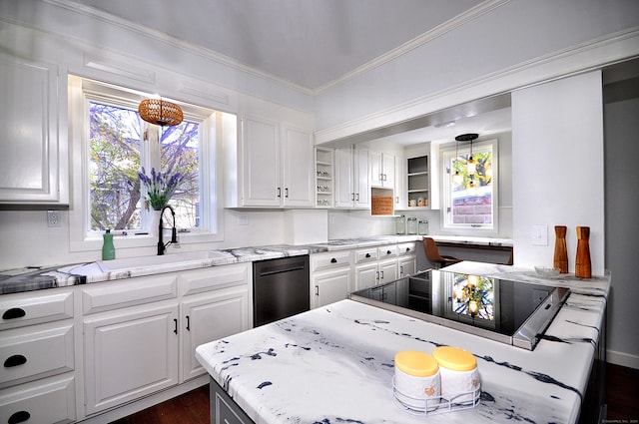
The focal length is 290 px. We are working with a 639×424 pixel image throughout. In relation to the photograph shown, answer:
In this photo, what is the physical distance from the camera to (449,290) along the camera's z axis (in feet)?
4.26

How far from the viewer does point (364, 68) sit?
2773 mm

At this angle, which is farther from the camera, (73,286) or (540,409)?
(73,286)

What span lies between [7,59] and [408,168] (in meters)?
4.73

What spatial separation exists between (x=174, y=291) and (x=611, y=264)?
3468mm

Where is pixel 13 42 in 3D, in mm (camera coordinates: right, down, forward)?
(-1787, -991, 1682)

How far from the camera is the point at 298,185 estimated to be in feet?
10.2

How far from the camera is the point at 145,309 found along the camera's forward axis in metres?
1.83

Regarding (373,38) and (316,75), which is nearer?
(373,38)

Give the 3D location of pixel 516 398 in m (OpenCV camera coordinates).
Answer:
(0.39, 0.37, 0.57)

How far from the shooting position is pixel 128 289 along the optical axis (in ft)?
5.77

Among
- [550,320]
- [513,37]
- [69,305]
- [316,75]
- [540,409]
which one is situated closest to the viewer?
[540,409]

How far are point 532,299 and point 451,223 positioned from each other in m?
3.63

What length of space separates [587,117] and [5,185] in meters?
3.32

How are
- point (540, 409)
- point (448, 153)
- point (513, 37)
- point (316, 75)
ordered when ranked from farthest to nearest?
1. point (448, 153)
2. point (316, 75)
3. point (513, 37)
4. point (540, 409)

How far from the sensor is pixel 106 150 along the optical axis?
227 centimetres

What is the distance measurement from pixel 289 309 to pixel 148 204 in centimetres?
152

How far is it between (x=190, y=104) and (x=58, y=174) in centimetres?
107

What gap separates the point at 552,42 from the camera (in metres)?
1.72

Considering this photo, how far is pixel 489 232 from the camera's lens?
4.16 meters

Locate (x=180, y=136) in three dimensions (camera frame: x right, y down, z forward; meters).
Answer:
(-1.28, -0.70, 2.65)

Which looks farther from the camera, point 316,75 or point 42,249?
point 316,75

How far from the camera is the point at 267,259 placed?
245 cm
